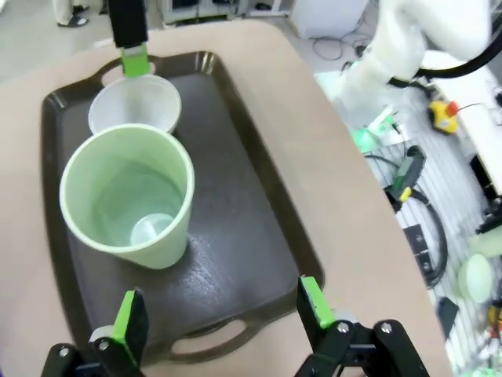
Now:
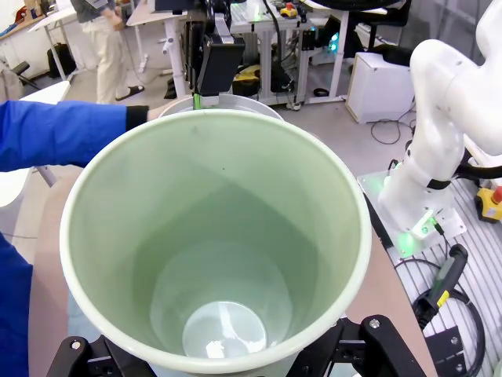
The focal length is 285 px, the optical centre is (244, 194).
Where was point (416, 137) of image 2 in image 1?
[378, 35]
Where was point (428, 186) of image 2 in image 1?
[388, 83]
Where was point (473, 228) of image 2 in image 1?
[427, 136]
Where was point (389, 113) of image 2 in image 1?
[332, 31]
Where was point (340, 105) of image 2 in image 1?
[281, 20]
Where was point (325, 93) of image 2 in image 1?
[267, 7]
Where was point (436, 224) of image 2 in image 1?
[394, 123]
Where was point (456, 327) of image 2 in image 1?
[418, 225]
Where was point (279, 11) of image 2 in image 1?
out of view
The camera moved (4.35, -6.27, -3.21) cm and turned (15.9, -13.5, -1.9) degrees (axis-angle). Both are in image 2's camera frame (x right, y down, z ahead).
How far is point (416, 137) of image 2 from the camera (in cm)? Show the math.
Same point in image 1: (378, 35)
Lens distortion: too large to triangulate
Depth by eye ≈ 46.6 cm
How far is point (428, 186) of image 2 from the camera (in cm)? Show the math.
Same point in image 1: (388, 83)
Lens distortion: too large to triangulate
Depth by eye ≈ 47.2 cm
